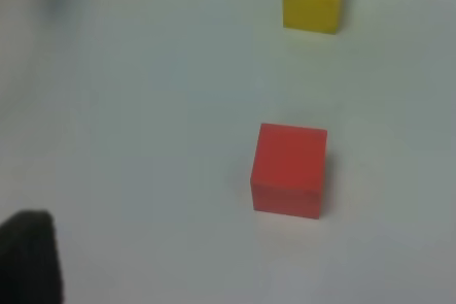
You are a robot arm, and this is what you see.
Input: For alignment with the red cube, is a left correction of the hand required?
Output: no
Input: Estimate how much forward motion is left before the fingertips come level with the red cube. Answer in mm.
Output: roughly 210 mm
